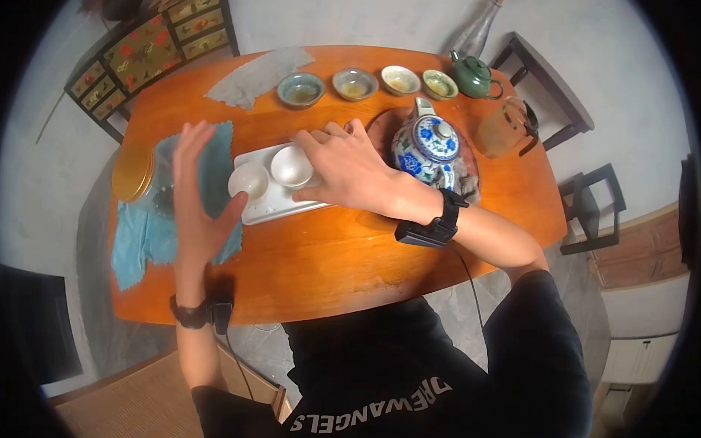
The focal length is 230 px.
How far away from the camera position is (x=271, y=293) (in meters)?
0.33

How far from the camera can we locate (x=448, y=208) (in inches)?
9.61

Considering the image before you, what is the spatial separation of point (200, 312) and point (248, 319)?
8.3 centimetres

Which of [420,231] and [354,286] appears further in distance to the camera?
[354,286]

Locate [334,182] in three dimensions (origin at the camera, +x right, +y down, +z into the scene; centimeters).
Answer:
(-1.8, -4.2, 26.0)

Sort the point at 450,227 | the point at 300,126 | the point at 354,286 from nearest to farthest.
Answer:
the point at 450,227 < the point at 354,286 < the point at 300,126

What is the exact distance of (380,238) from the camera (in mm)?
373

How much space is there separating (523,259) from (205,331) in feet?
1.50

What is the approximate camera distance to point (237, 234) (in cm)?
33.1

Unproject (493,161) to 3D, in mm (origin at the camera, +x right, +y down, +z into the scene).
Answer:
(348, -137, 466)

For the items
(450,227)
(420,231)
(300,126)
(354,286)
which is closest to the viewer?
(450,227)

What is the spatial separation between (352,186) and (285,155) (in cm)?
13.7

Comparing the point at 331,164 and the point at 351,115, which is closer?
the point at 331,164

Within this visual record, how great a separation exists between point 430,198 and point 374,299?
191mm

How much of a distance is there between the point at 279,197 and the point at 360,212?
13.4cm

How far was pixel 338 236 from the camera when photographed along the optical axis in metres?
0.36

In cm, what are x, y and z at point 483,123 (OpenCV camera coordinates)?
(28.3, -20.0, 39.6)

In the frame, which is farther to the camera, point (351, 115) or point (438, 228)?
point (351, 115)

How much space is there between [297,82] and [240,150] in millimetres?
174

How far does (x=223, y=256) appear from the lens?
0.32 meters

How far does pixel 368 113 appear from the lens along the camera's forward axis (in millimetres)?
427

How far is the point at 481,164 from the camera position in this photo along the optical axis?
0.47 metres

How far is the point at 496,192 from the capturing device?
1.481ft
